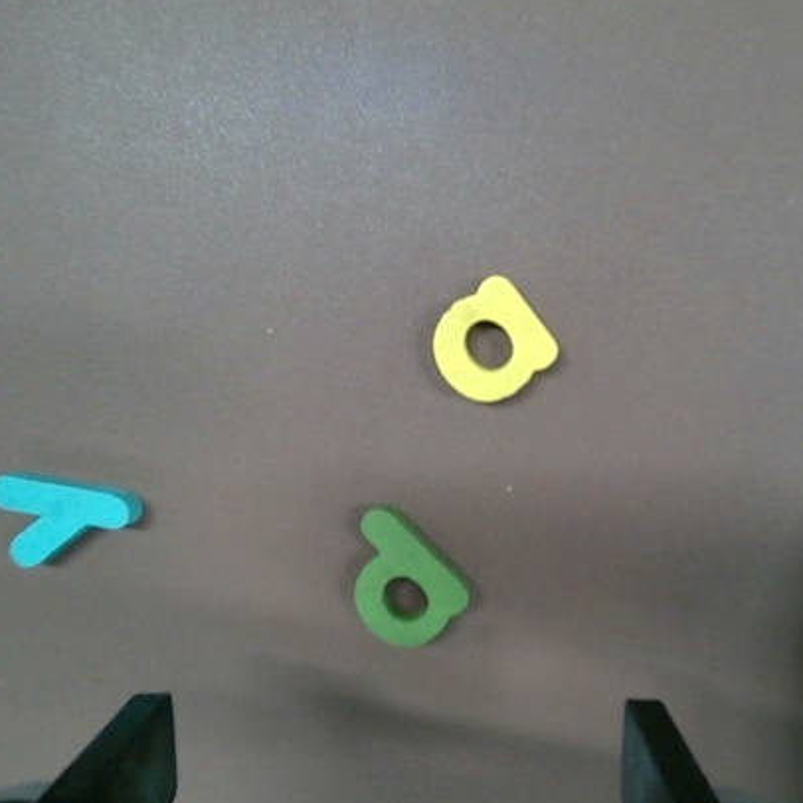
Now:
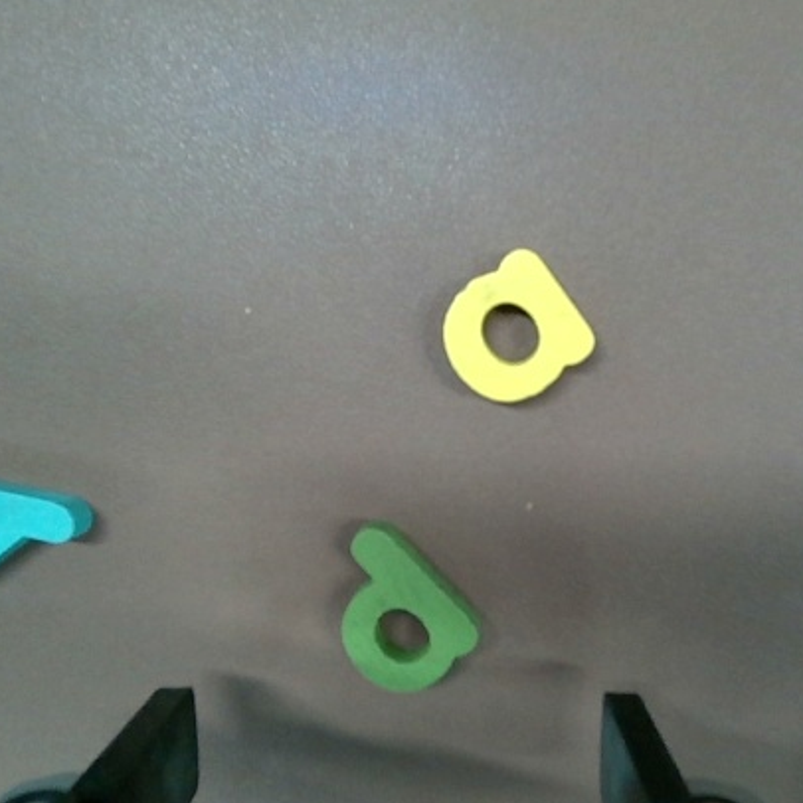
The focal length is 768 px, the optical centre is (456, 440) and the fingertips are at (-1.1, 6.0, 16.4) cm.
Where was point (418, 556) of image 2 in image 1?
[417, 532]
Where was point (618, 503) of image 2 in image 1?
[582, 484]
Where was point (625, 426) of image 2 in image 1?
[587, 419]
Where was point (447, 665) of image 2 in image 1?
[443, 623]
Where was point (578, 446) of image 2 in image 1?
[548, 437]
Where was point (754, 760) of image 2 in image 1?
[700, 707]
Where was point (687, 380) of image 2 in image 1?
[637, 380]
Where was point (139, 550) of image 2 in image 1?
[182, 534]
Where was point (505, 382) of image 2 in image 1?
[485, 385]
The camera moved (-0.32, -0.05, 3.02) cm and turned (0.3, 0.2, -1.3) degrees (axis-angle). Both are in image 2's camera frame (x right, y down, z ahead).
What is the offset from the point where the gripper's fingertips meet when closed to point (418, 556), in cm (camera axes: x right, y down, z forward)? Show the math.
Same point in image 1: (417, 532)
Lens distortion: small
With the camera's turn undone = (417, 532) rotated by (-0.3, -0.2, 1.3) degrees = (412, 535)
Shift in y = 535 - 556 = -21 px
Pixels from centre = 535 - 440 = 95 px
Depth = (focal length · move down - pixels from centre · move ahead) / shift = (768 · (-0.05) - 95 · 3.02) / (-21) = (-38.4 - 286.9) / (-21) = -325.3 / (-21) = 15.5 cm
Right of the camera = (x - centre x) · depth / focal length = (418 - 456) · 15.5 / 768 = -0.8 cm
Down from the camera = (y - centre y) · depth / focal length = (556 - 440) · 15.5 / 768 = 2.3 cm
From the fingertips = (right, down, depth) - fingertips = (-0.8, 2.3, 15.5) - (-1.1, 6.0, 16.4) = (0.3, -3.7, -0.9) cm
Between the fingers? no
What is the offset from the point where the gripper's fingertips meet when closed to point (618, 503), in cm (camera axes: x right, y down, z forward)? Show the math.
Same point in image 1: (582, 484)
Lens distortion: small
With the camera's turn undone = (582, 484) rotated by (-0.3, -0.2, 1.3) degrees = (578, 491)
Shift in x = 578 - 618 = -40 px
Pixels from centre = 578 - 456 = 122 px
Depth = (focal length · move right - pixels from centre · move ahead) / shift = (768 · (-0.32) - 122 · 3.02) / (-40) = (-245.76 - 368.44) / (-40) = -614.2 / (-40) = 15.4 cm
Right of the camera = (x - centre x) · depth / focal length = (618 - 456) · 15.4 / 768 = 3.2 cm
Down from the camera = (y - centre y) · depth / focal length = (503 - 440) · 15.4 / 768 = 1.3 cm
From the fingertips = (right, down, depth) - fingertips = (3.2, 1.3, 15.4) - (-1.1, 6.0, 16.4) = (4.3, -4.7, -1.0) cm
Between the fingers? no
